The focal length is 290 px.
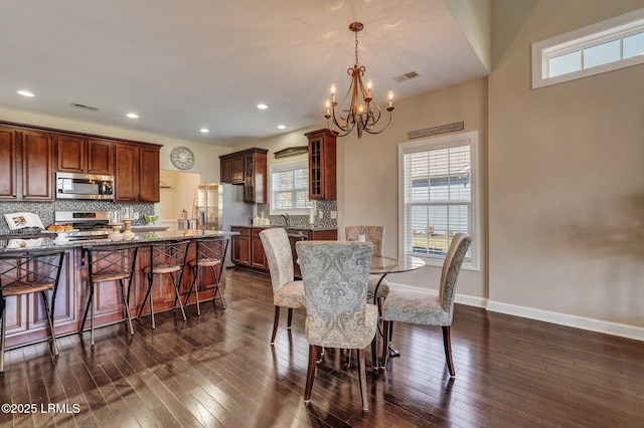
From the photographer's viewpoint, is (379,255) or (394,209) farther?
(394,209)

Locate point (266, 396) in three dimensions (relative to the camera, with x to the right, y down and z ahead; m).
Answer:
(-0.38, 1.24, 2.00)

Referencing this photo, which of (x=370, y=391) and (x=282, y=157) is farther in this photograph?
(x=282, y=157)

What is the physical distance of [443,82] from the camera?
12.9 feet

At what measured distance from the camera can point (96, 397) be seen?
6.50 ft

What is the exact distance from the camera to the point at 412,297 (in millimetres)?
2393

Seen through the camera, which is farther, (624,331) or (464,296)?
(464,296)

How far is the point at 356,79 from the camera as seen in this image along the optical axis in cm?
279

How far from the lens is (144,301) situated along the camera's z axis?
3.47 m

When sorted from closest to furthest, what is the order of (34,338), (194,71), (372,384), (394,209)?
(372,384)
(34,338)
(194,71)
(394,209)

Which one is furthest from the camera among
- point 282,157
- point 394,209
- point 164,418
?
point 282,157

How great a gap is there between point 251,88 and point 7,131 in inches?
159

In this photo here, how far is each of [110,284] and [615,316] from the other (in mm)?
5325

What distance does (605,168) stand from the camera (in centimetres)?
300

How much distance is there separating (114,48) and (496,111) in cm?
439

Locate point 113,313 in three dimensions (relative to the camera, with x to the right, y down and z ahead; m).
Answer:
(-2.32, 1.11, 3.27)

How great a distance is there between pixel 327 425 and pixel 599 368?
2263 mm

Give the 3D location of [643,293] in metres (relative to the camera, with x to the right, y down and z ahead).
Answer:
(3.12, 0.78, 2.85)

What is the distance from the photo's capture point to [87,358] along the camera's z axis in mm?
2514

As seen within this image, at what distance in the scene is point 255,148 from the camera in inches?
265

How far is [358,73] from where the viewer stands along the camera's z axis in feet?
9.16

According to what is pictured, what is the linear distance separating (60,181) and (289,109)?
416cm

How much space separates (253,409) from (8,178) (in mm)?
5585
